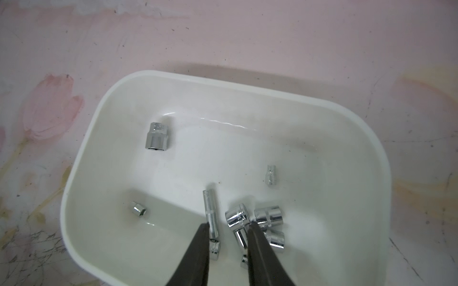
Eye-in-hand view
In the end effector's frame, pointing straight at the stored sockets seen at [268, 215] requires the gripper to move down.
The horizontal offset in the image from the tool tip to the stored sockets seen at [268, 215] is 4 cm right.
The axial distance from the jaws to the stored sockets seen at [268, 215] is 5 cm.
